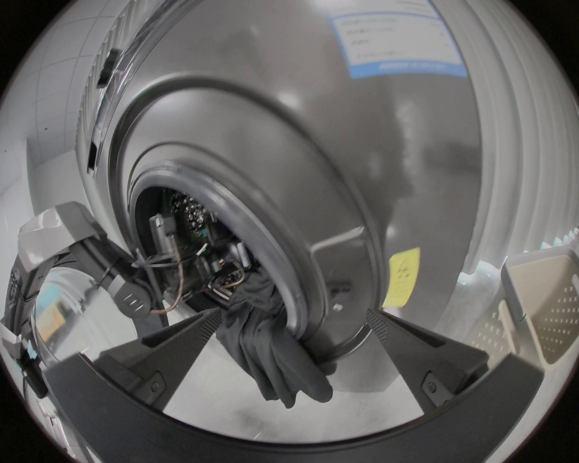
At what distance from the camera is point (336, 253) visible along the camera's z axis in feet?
0.36

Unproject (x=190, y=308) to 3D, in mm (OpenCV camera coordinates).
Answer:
(-234, 183, 306)

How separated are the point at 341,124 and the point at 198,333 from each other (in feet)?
0.42

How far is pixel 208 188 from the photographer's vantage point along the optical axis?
11.3 centimetres

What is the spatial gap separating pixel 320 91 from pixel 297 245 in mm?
97

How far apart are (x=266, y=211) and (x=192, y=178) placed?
70 mm

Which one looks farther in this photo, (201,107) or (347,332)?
(347,332)

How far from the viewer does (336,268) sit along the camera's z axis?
115 mm

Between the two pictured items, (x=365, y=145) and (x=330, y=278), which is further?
(x=330, y=278)

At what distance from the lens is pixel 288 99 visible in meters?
0.07

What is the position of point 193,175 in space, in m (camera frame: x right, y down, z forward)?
(-0.079, -0.046, 0.111)

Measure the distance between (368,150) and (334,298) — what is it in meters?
0.12

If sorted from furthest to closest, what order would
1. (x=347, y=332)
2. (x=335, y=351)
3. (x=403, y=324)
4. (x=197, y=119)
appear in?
(x=335, y=351) → (x=347, y=332) → (x=197, y=119) → (x=403, y=324)

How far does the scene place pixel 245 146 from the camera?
90 millimetres

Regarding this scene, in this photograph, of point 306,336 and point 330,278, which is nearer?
point 330,278

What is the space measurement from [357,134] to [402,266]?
0.09m

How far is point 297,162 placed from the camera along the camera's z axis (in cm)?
8.5

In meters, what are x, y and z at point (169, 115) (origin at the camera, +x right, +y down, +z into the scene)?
(-0.097, -0.094, 0.088)

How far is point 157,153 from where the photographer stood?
0.370 ft

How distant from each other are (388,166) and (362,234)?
1.68 inches

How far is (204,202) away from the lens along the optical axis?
0.390 feet

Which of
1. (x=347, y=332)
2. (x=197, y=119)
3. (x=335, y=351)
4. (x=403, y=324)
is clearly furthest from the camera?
(x=335, y=351)

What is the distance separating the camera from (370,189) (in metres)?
0.08
